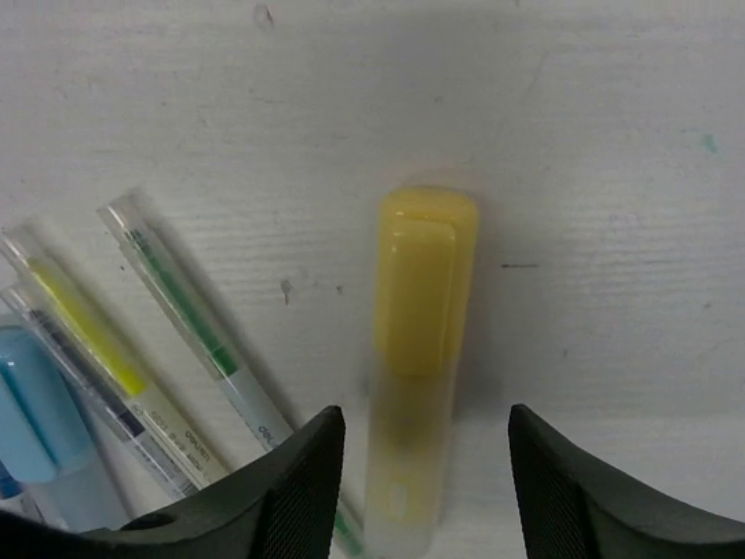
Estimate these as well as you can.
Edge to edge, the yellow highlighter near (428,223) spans 2 centimetres.
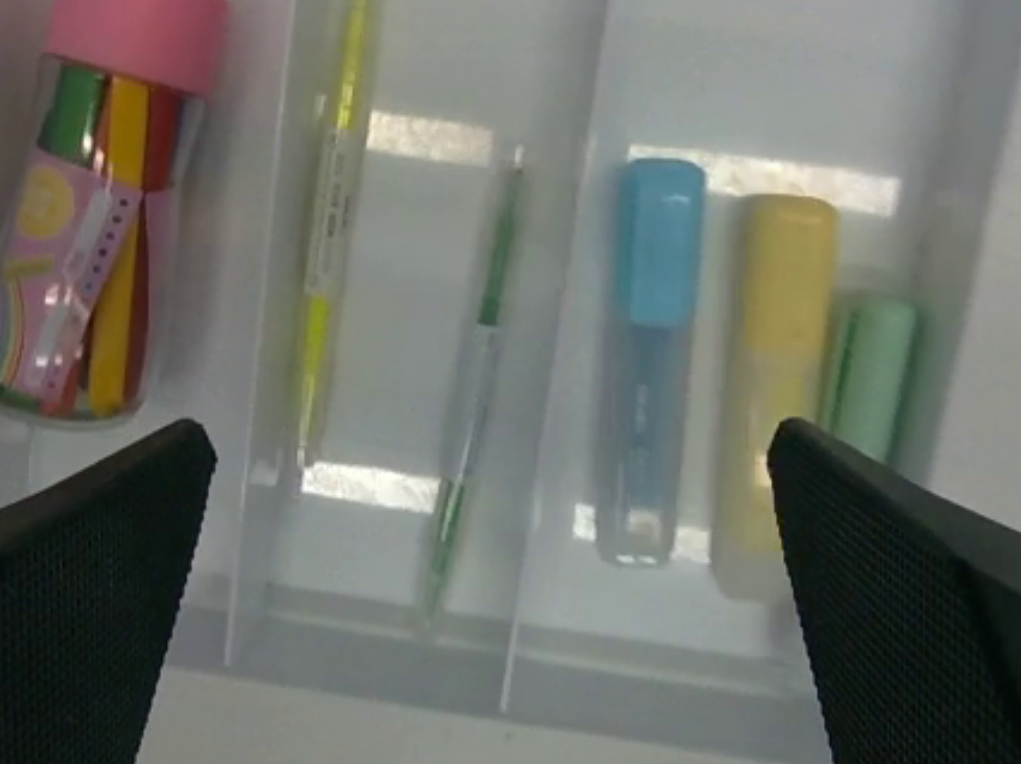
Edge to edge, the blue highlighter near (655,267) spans 2 centimetres.
